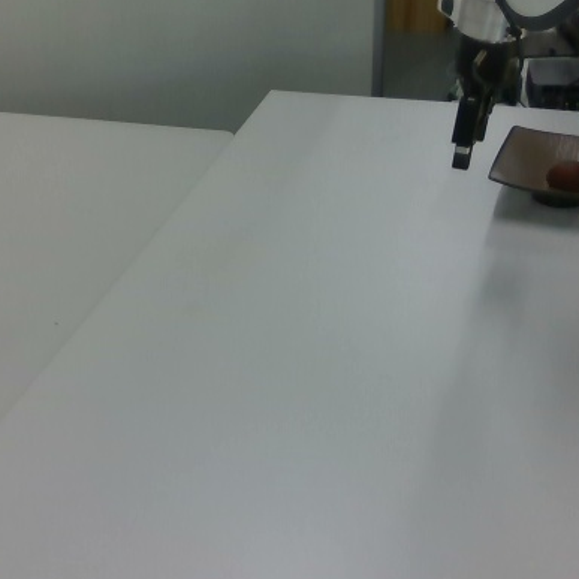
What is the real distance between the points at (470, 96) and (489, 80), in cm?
3.1
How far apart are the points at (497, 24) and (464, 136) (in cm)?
14.1
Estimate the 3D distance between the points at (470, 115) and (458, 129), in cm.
2.3
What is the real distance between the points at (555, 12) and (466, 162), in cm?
26.5
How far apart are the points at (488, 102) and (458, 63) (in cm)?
6.4
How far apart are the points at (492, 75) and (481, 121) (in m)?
0.06
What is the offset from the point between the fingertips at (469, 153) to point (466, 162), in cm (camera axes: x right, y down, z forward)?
-1.8, 2.2, -5.1
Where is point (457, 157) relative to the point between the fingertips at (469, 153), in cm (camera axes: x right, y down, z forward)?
-2.9, 1.6, -4.9
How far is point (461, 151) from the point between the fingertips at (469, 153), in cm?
6.1
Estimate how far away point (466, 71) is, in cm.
116.3
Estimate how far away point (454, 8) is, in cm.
116.1
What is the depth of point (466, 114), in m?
1.16
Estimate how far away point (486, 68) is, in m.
1.15
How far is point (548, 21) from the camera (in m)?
0.98
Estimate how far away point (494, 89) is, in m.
1.20
